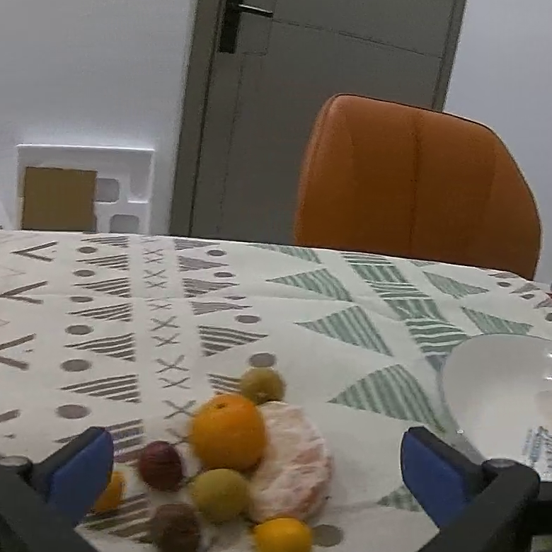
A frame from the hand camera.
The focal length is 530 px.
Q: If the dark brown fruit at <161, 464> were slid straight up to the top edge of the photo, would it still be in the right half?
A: no
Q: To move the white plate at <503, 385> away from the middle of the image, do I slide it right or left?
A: right
